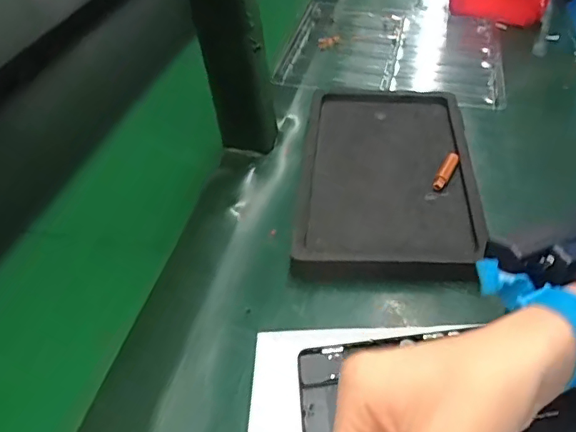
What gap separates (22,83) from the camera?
0.64m

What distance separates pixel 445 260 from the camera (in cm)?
39.0

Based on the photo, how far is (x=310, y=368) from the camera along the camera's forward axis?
0.35 meters

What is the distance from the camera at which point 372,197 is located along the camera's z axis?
17.84 inches

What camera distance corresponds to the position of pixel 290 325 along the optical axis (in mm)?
387

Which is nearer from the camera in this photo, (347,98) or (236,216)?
(236,216)

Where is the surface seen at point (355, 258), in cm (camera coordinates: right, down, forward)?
(5.3, 3.3, 40.2)

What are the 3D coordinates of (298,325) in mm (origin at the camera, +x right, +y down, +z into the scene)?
(9, 79, 386)

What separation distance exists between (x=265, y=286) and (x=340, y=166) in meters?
0.14

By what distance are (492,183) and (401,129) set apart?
110 mm

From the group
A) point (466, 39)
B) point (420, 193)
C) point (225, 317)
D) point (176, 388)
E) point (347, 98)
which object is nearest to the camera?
point (176, 388)

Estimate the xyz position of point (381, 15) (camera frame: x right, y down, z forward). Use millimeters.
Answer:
(134, -288, 734)

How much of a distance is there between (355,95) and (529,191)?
0.733ft

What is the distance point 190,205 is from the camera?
48.7 cm

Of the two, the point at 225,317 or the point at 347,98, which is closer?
the point at 225,317

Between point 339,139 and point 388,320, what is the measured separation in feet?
0.66

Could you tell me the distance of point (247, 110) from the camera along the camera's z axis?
0.48 m

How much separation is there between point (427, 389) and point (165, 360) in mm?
194

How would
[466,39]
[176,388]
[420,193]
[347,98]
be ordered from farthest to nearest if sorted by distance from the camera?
1. [466,39]
2. [347,98]
3. [420,193]
4. [176,388]

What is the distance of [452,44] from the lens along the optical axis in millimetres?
664

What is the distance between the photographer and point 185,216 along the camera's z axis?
48.6 centimetres

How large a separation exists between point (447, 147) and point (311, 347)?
258 millimetres

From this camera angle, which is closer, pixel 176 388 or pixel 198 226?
pixel 176 388
